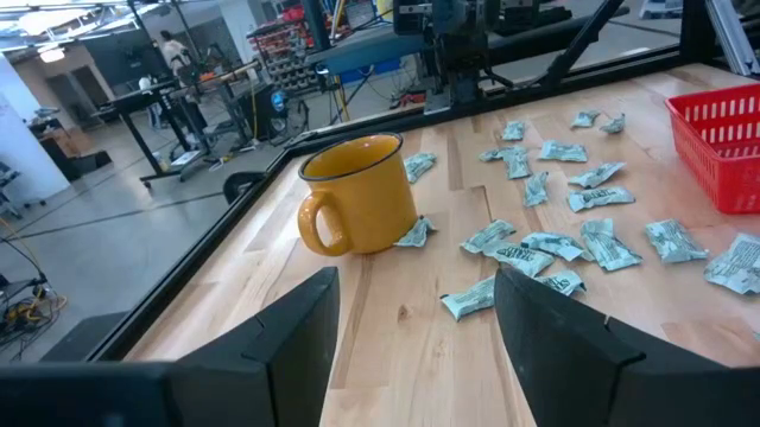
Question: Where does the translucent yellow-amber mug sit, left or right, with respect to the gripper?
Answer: left

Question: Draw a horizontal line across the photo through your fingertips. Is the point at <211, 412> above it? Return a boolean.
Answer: False

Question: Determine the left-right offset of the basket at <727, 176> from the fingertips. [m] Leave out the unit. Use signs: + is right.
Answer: 0.220

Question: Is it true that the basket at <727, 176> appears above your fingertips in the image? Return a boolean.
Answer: True

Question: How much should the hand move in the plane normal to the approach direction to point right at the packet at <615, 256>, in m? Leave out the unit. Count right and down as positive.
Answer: 0.137, 0.051

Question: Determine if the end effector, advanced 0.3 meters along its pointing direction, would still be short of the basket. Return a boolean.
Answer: False

